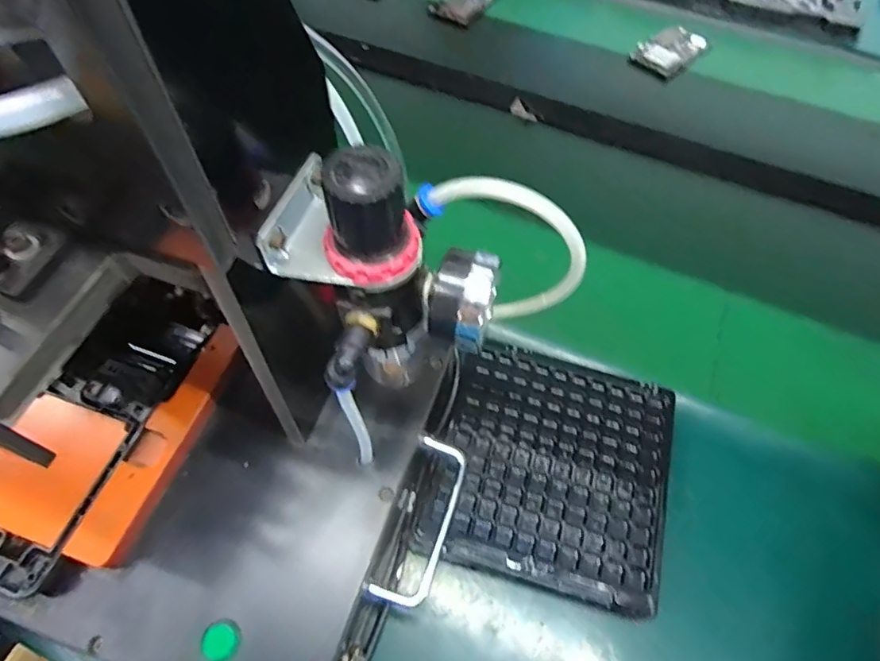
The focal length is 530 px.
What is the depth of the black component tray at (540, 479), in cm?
38.0
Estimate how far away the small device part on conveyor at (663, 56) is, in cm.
74.0
